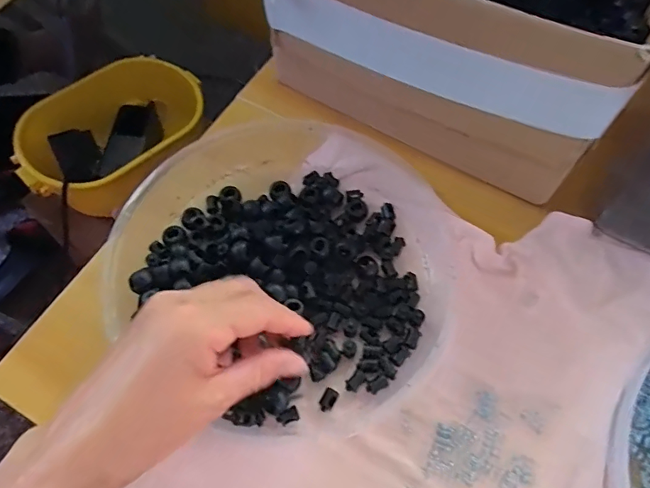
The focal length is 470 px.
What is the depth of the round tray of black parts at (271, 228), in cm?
33.5
